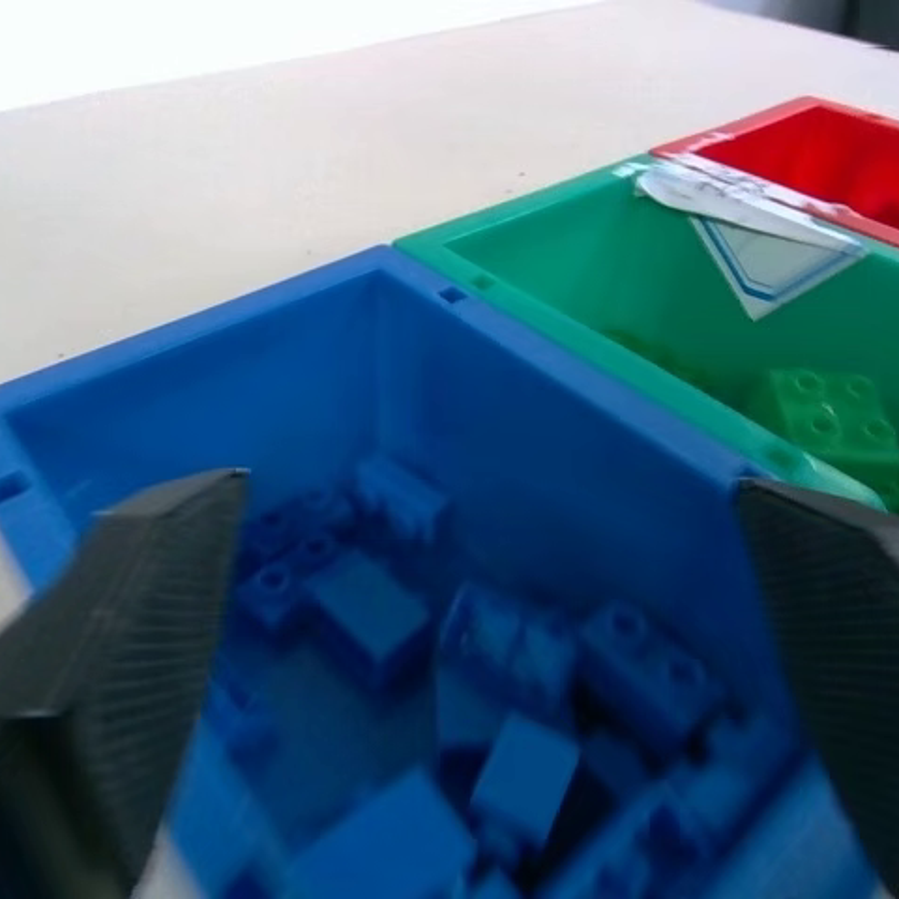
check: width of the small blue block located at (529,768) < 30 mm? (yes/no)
Yes
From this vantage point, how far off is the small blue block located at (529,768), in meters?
The depth is 0.153 m.
